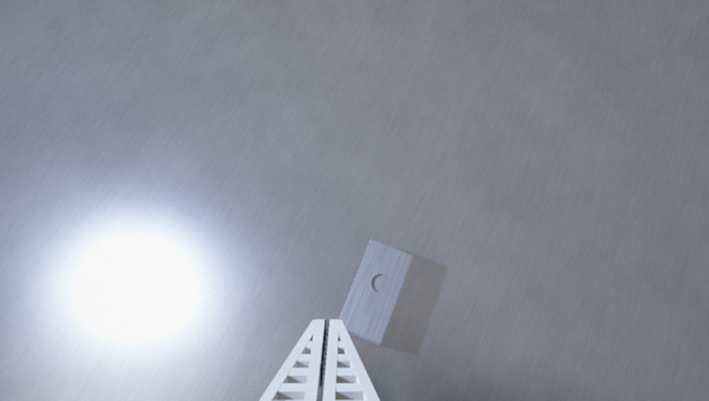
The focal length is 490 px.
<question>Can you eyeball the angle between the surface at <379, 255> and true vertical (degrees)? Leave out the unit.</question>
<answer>90</answer>
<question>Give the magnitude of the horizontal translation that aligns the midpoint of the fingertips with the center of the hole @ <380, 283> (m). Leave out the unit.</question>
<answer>0.05</answer>
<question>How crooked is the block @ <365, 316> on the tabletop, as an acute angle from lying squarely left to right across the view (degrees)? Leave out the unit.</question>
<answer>68</answer>
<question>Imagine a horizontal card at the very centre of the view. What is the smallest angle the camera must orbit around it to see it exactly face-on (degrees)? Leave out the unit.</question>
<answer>17</answer>
